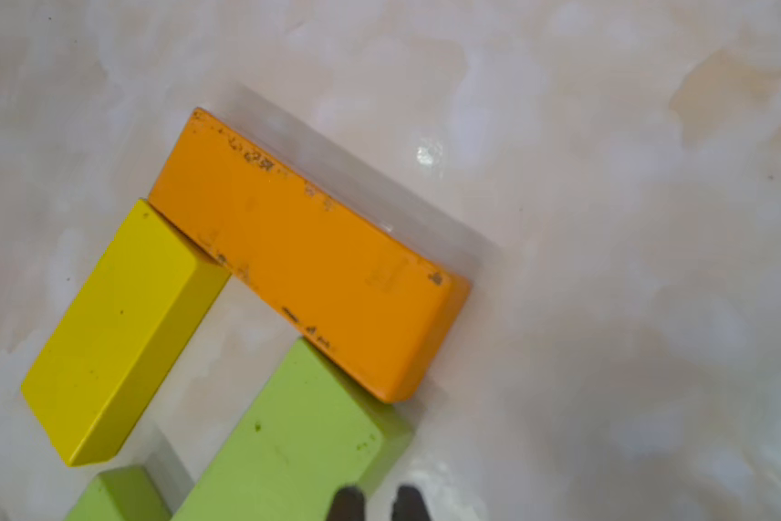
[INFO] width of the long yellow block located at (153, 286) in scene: 1.3 in
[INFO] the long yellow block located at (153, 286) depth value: 6.3 in
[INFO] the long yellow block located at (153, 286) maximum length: 2.4 in
